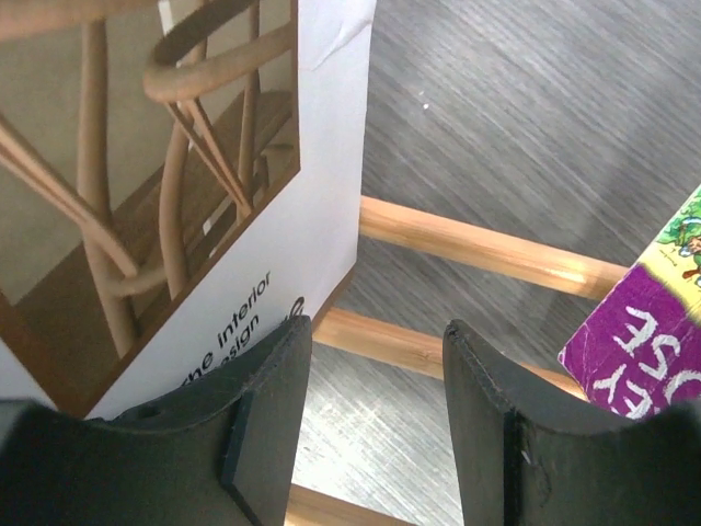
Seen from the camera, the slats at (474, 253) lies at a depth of 19 cm.
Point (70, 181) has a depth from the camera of 7 cm.
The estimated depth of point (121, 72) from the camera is 8 cm.
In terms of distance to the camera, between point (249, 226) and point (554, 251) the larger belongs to point (554, 251).
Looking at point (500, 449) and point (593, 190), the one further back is point (593, 190).
